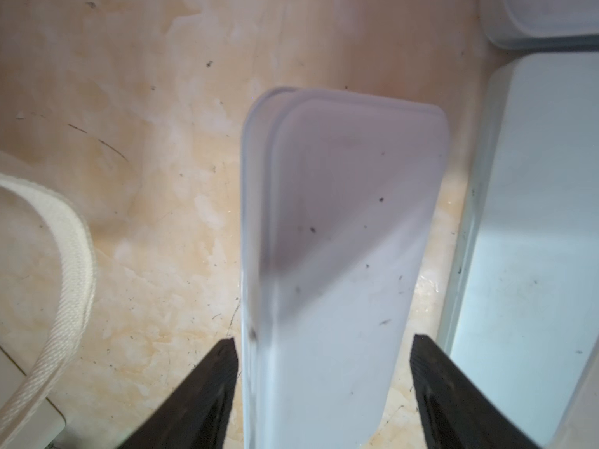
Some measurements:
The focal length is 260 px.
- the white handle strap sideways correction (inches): left 5.8
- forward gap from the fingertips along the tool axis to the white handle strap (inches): 1.5
